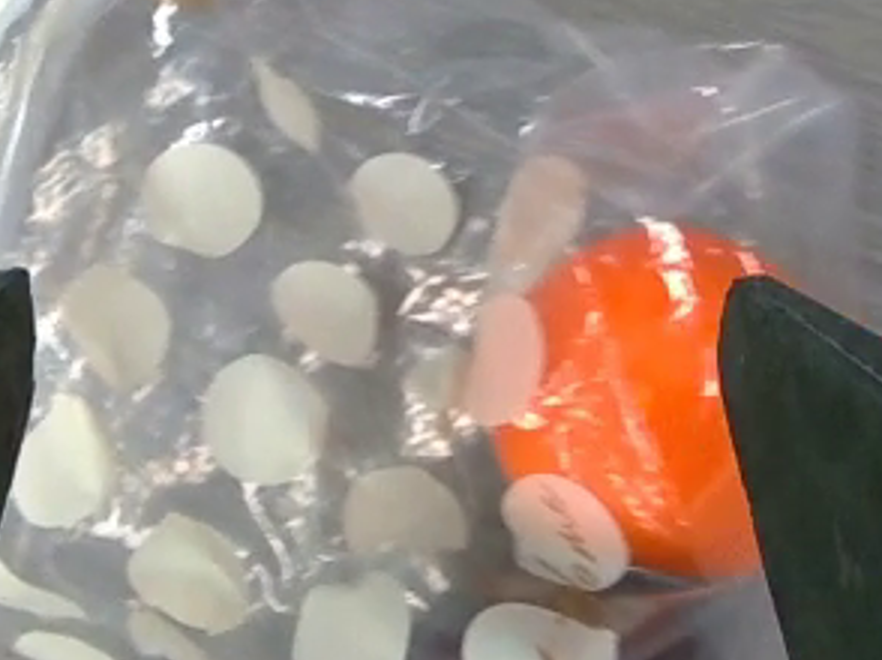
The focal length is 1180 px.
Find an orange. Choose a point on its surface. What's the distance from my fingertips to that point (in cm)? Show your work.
Where the fingertips would meet: pixel (371, 299), depth ≈ 14.9 cm
Orange: pixel (622, 415), depth ≈ 24.2 cm
Ahead = object depth - fingertip depth = 24.2 - 14.9 = 9.3 cm
Right of the fingertips ≈ 5.0 cm
Down from the fingertips ≈ 3.5 cm
Total distance = √(ahead² + right² + down²) = √(9.3² + 5.0² + 3.5²) = 11.1 cm
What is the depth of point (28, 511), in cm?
24.0
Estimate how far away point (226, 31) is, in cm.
28.8
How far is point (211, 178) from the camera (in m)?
0.283
